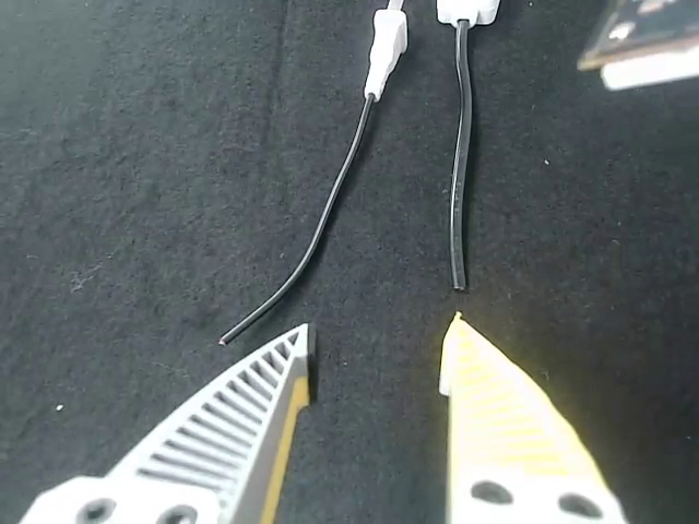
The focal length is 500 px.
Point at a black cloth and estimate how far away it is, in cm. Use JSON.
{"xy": [176, 133], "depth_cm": 24.3}
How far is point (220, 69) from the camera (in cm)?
25.7
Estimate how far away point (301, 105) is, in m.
0.238
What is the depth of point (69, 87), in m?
0.269
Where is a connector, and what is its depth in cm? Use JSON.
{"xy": [389, 44], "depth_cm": 22.7}
